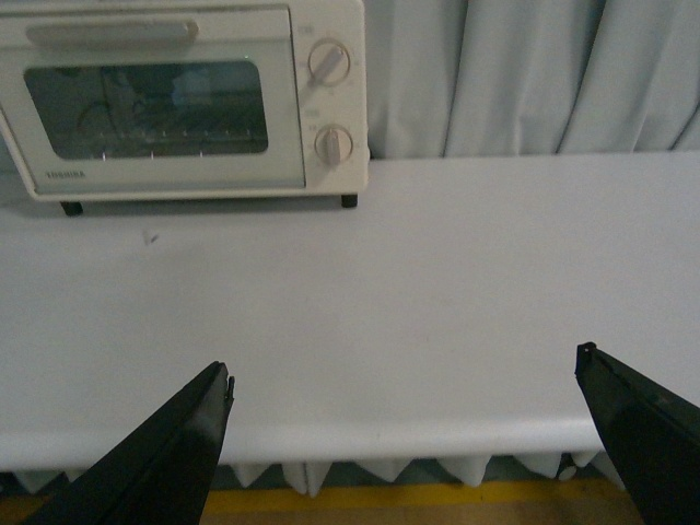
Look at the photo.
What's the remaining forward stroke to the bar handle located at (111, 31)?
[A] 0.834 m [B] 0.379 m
[B]
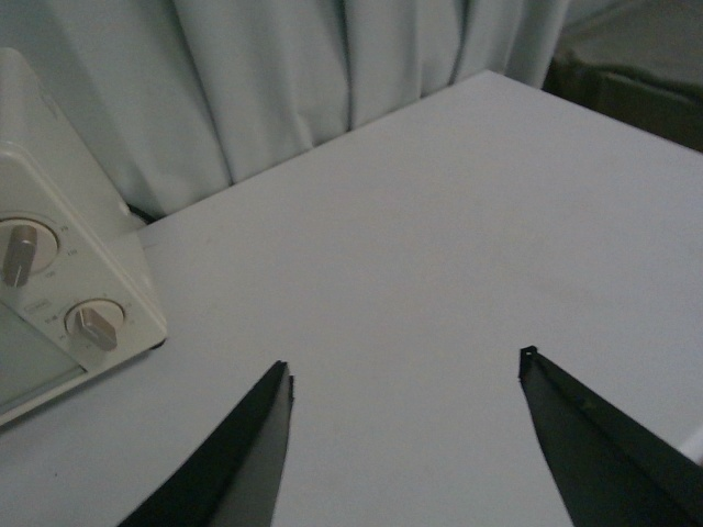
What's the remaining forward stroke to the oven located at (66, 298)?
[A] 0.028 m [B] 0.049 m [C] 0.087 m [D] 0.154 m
[D]
